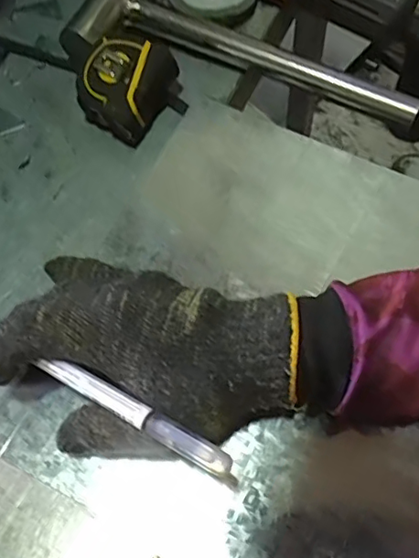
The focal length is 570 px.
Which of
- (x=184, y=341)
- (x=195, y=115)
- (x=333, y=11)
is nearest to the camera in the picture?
(x=184, y=341)

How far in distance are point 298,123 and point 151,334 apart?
605 millimetres

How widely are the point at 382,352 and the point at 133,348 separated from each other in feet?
0.408

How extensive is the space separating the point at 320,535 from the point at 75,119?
0.370 meters

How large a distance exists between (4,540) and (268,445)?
6.07 inches

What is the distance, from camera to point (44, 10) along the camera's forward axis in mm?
535

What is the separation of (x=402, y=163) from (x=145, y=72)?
75.8cm

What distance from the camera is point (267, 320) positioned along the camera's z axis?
0.293m

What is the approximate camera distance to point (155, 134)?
0.473 meters

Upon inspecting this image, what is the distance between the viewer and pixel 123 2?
0.493 m

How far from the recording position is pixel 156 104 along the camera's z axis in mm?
466

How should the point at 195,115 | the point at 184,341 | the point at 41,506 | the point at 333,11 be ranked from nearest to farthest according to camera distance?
the point at 184,341 < the point at 41,506 < the point at 195,115 < the point at 333,11

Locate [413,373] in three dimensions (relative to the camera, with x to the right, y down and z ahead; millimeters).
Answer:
(101, 47, 281)

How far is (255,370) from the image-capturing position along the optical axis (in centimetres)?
28.2

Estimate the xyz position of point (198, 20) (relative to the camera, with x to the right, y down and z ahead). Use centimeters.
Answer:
(-0.9, -21.5, 48.4)

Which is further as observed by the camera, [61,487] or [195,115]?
[195,115]

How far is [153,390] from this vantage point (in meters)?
0.277

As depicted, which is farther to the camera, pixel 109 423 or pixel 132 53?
pixel 132 53

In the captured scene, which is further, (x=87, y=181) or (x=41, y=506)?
(x=87, y=181)

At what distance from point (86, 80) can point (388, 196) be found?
0.815ft

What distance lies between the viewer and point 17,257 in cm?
43.5

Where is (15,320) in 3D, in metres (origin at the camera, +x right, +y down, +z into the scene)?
(-0.095, 0.021, 0.278)

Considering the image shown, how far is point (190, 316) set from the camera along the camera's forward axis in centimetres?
29.0
